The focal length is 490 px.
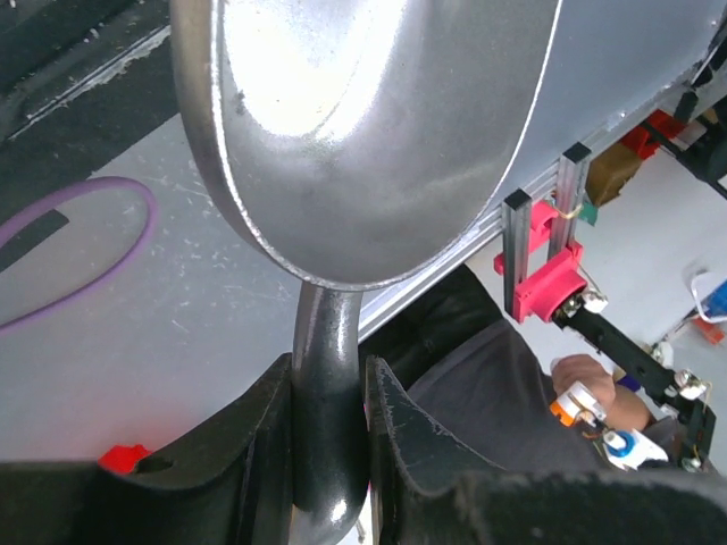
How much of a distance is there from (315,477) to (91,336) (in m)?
0.38

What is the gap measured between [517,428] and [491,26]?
831mm

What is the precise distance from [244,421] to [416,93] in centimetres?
9.3

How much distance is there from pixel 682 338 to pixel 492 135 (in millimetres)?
2825

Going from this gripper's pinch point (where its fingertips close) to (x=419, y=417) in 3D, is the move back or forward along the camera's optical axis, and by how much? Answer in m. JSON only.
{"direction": "back", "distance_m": 0.056}

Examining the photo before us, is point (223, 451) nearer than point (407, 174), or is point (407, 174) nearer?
point (223, 451)

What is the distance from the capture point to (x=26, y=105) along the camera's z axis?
10.58 inches

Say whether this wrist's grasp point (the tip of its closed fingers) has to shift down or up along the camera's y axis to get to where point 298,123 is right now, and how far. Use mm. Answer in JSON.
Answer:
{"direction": "up", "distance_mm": 59}

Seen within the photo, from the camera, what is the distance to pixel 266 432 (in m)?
0.09

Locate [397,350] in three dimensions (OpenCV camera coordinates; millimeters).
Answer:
(64, 149, 936)

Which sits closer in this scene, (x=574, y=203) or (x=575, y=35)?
(x=575, y=35)

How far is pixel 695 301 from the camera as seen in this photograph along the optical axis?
7.846ft

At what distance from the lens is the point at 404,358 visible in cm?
92.4

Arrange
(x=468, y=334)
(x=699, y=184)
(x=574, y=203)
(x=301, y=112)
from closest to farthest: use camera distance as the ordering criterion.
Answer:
(x=301, y=112)
(x=574, y=203)
(x=468, y=334)
(x=699, y=184)

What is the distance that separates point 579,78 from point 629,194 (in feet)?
7.93

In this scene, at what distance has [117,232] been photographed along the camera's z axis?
0.36 meters

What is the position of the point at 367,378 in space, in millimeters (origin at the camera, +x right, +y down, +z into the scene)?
(1, 25, 116)

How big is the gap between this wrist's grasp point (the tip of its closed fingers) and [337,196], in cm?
5.1

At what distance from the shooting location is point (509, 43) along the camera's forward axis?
126 millimetres

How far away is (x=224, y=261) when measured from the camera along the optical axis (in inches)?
17.65

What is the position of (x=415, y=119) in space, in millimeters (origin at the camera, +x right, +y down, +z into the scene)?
(14, -42, 134)

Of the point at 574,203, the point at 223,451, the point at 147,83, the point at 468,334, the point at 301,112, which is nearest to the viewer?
the point at 223,451

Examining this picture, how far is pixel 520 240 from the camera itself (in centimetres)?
78.6

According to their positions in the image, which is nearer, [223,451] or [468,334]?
[223,451]

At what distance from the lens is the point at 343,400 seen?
0.11 meters

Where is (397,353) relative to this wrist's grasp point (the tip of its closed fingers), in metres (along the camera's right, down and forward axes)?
(0.073, 0.130, 0.785)
